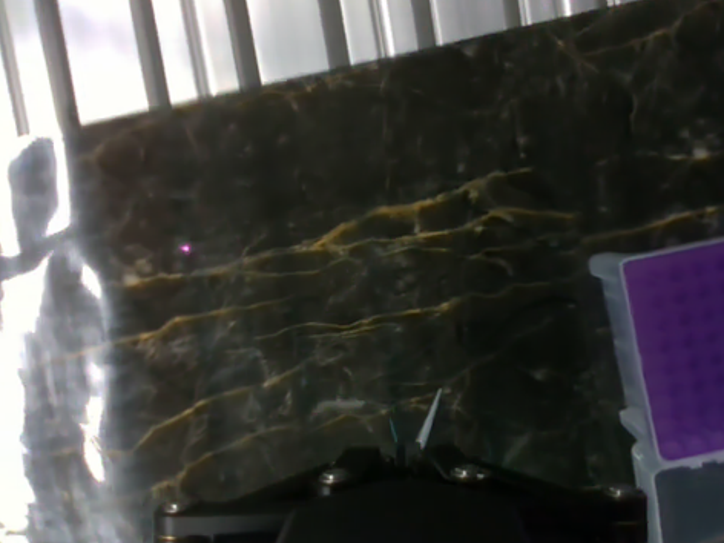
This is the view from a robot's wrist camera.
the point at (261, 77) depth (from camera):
12.0 inches
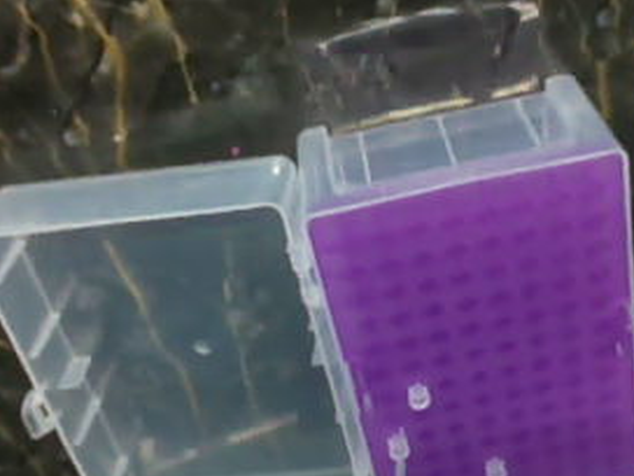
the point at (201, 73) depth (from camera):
11.1 inches
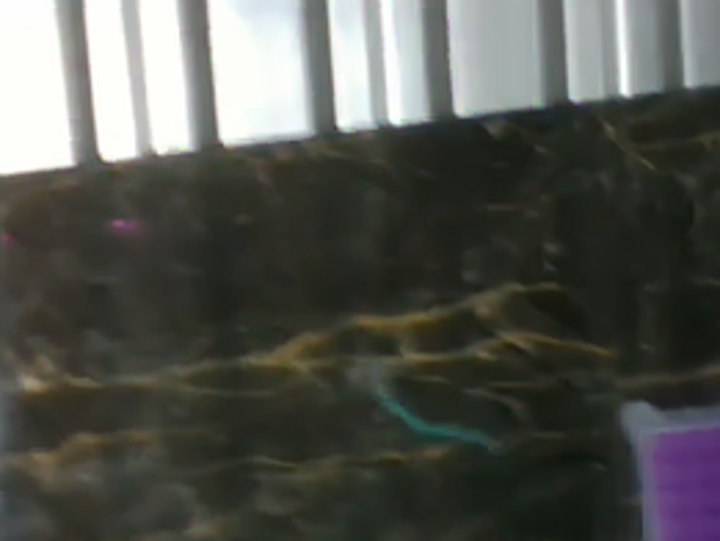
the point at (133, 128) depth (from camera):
16.9 inches
